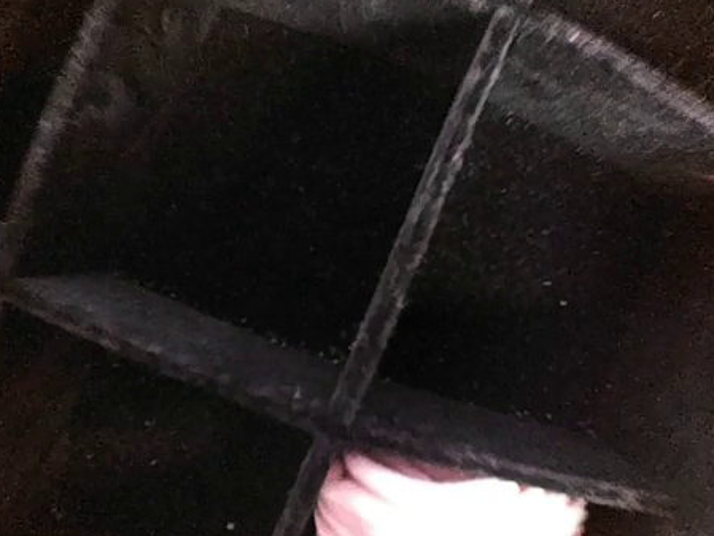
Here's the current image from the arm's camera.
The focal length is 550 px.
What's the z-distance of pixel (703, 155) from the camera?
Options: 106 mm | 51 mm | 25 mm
106 mm
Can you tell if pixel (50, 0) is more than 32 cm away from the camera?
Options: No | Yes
No
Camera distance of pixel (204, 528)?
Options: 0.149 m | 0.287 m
0.149 m
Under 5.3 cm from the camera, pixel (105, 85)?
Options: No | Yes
No
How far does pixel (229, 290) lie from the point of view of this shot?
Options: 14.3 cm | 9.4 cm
14.3 cm
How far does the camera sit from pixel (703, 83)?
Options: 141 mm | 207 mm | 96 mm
141 mm
